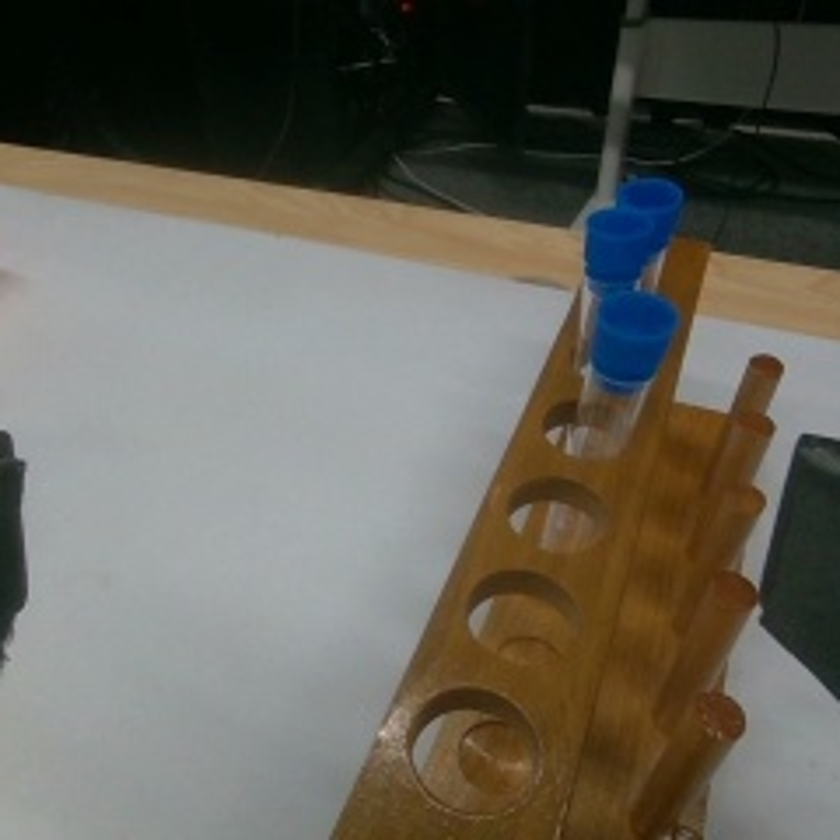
width of the test tube near <631, 330> in scene - 0.013 m
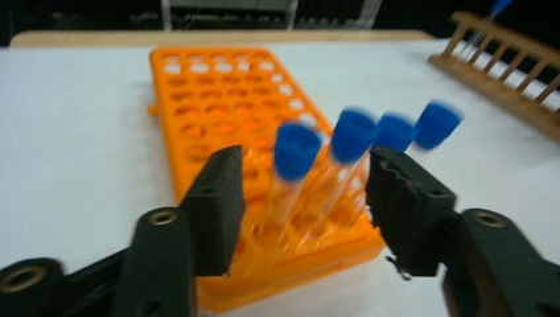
width of the blue cap near <297, 141> in scene - 0.014 m
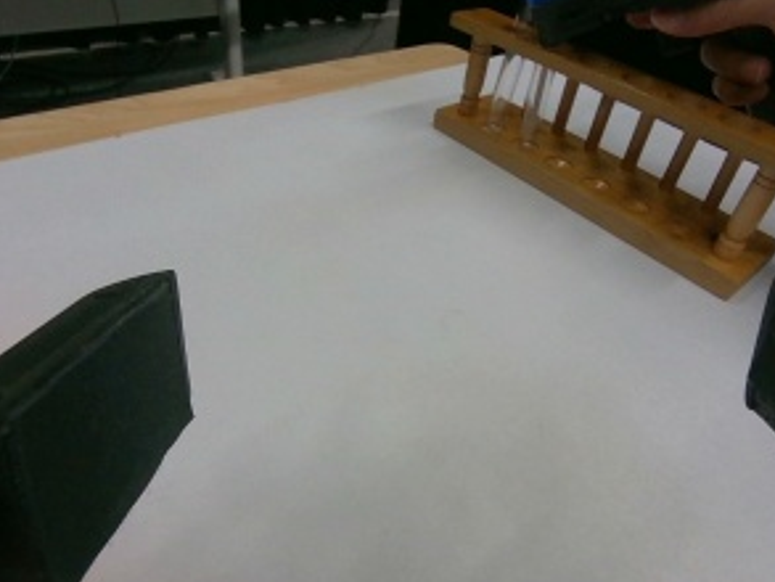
width of the wooden test-tube rack near <710, 242> in scene - 0.087 m
